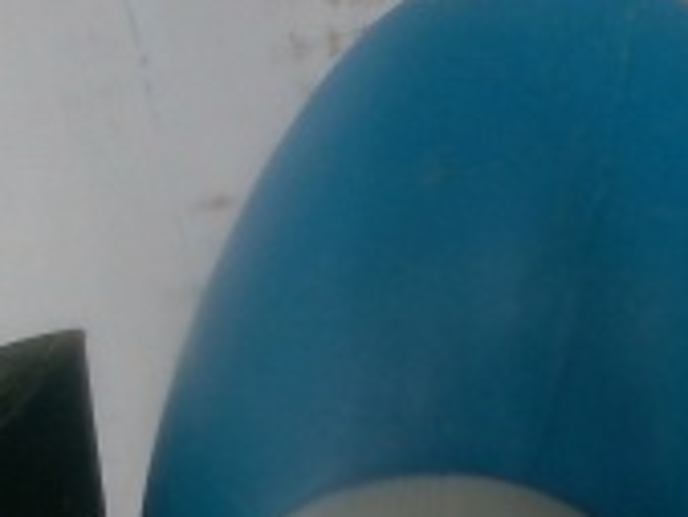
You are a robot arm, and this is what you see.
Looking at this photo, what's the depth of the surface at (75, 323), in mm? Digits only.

251

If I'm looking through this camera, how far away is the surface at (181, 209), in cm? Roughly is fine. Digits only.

24

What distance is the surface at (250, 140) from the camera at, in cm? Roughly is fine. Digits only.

23

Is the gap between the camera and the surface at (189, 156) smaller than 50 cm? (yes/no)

yes

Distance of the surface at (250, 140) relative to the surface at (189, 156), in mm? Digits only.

17

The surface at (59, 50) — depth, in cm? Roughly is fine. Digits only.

23

